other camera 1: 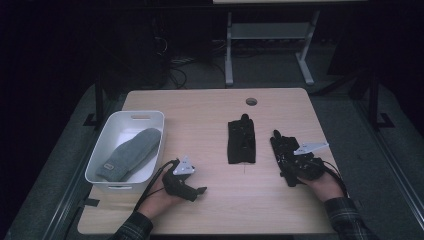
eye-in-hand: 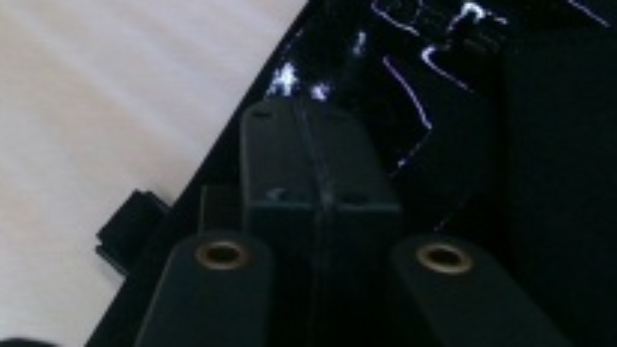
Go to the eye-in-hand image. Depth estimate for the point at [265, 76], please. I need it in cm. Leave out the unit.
12
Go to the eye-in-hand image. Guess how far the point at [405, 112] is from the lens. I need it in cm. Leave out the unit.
11
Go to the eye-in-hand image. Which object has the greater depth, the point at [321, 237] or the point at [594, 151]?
point at [594, 151]
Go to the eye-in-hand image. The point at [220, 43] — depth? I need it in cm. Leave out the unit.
13
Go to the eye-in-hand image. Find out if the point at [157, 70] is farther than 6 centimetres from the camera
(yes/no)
yes
